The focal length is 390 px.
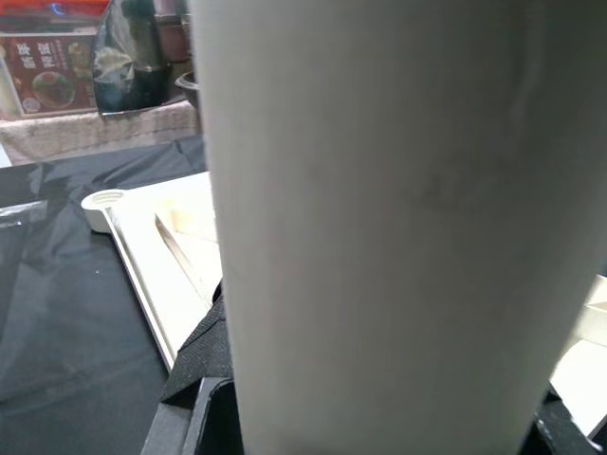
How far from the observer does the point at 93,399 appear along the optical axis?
262 millimetres

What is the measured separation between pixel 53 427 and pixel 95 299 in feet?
0.422

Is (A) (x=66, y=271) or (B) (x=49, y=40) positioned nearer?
(A) (x=66, y=271)

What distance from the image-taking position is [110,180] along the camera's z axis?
588mm

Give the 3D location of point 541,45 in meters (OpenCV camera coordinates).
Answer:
(0.023, -0.017, 0.037)

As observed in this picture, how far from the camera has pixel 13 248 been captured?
42.8 cm

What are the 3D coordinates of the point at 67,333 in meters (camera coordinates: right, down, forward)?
(-0.195, 0.091, 0.316)

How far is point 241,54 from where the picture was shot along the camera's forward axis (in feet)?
0.137

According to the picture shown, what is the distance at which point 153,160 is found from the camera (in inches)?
25.82

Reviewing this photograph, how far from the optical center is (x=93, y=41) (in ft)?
3.047

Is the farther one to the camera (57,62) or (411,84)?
(57,62)

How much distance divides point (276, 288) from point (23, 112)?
45.36 inches

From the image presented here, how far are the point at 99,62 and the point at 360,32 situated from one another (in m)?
1.113

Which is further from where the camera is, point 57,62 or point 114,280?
point 57,62

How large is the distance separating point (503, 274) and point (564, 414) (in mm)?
38

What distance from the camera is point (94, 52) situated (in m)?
0.938

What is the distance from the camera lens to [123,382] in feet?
0.899

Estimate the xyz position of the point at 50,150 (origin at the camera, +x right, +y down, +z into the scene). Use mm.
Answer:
(-630, -183, 951)

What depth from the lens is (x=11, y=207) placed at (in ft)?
1.701

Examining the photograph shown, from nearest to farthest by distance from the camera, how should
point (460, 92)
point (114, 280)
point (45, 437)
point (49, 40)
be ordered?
point (460, 92), point (45, 437), point (114, 280), point (49, 40)

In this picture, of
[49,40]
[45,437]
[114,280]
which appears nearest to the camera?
[45,437]

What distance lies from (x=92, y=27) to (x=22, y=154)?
351 millimetres

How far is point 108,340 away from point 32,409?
6.5cm
